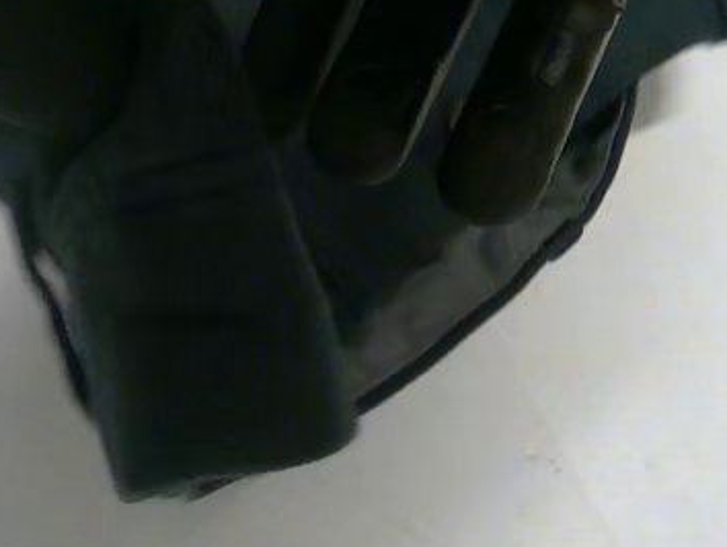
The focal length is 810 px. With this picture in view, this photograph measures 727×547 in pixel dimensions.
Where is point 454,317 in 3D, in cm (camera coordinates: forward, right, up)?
(23.0, 2.4, -1.2)

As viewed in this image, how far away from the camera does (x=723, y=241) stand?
0.997ft

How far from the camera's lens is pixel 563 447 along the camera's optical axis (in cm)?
23.5

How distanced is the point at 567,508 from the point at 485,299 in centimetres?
5.8

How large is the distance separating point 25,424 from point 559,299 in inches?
6.21

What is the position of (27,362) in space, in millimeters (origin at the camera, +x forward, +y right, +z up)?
(174, -74, -20)

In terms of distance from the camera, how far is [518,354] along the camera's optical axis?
23.9 cm

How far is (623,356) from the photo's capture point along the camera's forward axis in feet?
0.85

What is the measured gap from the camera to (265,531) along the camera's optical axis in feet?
0.61

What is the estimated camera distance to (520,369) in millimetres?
237

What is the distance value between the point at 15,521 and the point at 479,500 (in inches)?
4.44

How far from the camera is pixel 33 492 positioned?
6.53 inches

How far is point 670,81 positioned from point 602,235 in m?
0.09

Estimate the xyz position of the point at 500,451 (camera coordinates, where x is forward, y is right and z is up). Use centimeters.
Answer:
(22.4, 3.5, -4.6)

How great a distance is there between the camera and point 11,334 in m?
0.17

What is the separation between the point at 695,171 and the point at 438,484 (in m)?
0.17

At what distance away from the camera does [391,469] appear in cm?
20.5

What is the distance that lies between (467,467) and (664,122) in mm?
167
